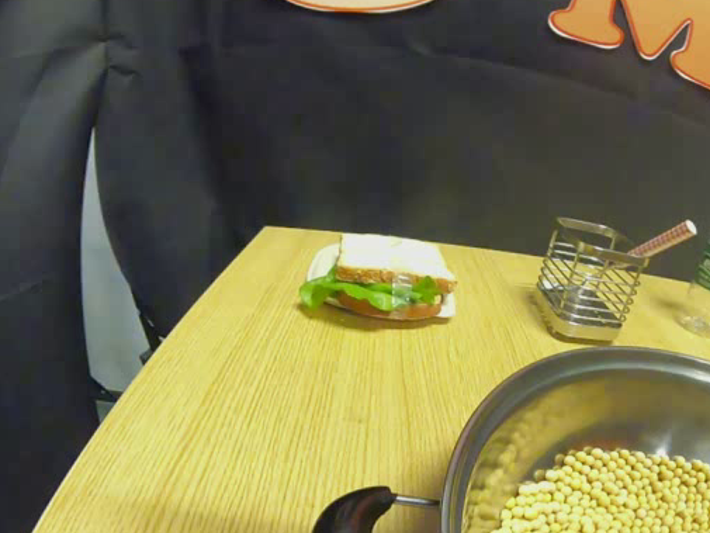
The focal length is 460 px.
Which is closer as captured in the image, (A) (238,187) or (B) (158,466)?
(B) (158,466)

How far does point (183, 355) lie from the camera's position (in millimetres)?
293

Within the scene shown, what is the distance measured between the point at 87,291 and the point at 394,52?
627 mm

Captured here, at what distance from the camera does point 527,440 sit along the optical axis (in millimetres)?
182

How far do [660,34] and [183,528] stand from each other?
0.824m

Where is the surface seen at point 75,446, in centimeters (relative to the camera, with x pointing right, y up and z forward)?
(-47.2, -30.4, 57.7)

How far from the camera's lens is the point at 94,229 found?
0.639 meters

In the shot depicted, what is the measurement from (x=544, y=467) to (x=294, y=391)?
15.9 cm

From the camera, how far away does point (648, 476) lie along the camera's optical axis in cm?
18.0

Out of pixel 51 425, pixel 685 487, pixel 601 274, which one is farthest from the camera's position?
pixel 51 425

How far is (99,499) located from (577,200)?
0.694 meters

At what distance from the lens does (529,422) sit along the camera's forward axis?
7.05 inches

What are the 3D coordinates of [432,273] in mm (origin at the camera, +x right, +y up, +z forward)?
(65, -6, 378)

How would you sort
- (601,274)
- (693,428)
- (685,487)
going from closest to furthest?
(685,487)
(693,428)
(601,274)

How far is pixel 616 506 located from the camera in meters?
0.163

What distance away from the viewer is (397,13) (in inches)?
21.20

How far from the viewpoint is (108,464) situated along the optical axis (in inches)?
7.33

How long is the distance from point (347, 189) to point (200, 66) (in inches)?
13.13

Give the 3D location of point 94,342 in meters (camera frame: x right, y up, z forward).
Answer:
(-0.473, -0.132, 0.703)

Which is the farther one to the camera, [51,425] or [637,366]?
[51,425]

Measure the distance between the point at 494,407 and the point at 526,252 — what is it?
562 millimetres

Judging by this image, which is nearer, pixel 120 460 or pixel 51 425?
pixel 120 460

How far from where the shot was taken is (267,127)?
647 millimetres
